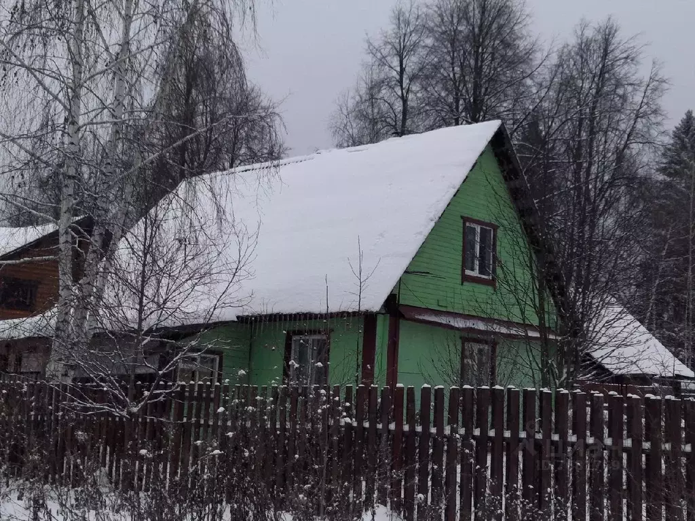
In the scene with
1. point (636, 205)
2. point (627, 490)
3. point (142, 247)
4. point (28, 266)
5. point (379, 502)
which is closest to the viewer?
point (627, 490)

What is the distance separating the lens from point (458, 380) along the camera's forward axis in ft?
37.1

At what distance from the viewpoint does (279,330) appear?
1433cm

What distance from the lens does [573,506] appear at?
5.64 m

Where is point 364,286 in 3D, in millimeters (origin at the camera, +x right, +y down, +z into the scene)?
(278, 437, 12453)

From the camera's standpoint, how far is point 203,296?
14.1 meters

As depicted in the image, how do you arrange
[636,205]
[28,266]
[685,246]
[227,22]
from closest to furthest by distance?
1. [227,22]
2. [636,205]
3. [28,266]
4. [685,246]

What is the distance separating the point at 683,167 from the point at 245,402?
34.5 m

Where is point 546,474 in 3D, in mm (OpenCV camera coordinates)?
(1541, 1662, 5777)

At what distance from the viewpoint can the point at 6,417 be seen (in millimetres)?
9062

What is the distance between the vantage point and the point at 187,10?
34.0 ft

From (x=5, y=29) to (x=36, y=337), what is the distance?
666cm

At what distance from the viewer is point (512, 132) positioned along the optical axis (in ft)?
88.4

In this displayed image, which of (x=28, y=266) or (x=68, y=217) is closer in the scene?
(x=68, y=217)

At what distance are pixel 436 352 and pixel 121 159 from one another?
679 cm

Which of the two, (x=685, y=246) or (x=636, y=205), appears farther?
(x=685, y=246)

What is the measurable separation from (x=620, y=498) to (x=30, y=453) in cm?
643

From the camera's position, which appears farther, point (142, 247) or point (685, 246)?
point (685, 246)

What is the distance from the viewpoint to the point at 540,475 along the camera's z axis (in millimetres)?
5824

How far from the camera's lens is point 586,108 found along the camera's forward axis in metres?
26.2

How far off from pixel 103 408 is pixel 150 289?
1.41 metres

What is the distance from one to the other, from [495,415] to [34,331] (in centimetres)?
756

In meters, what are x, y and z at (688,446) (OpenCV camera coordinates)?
(2.40, 1.30, 5.23)
